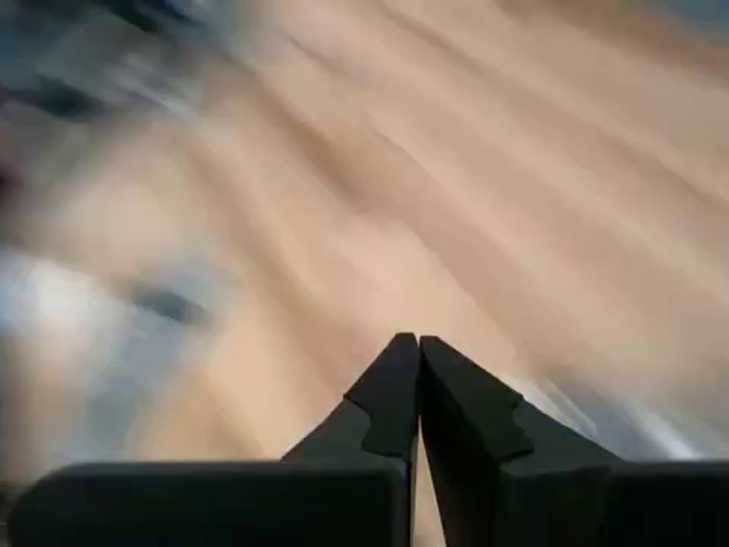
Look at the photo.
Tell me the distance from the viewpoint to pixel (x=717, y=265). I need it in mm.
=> 255 mm
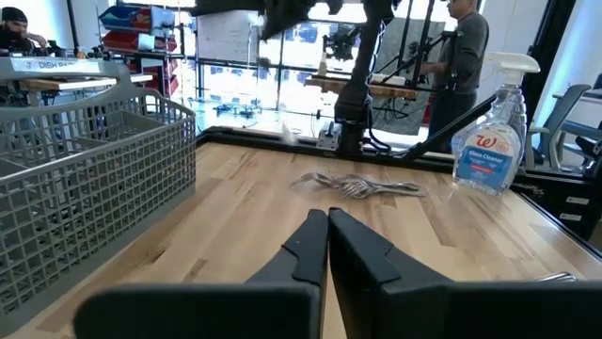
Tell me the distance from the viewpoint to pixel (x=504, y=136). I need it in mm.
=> 633 mm
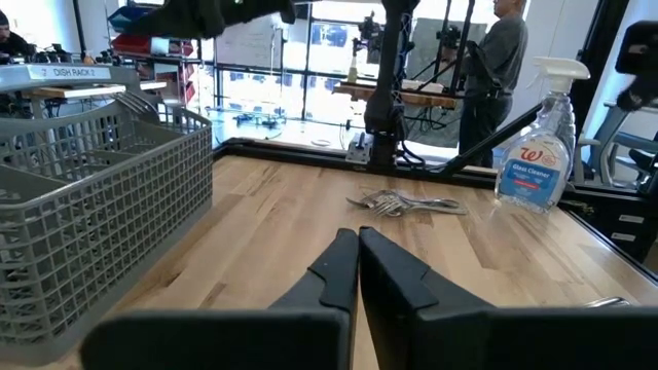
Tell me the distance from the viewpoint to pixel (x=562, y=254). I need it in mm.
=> 523 mm
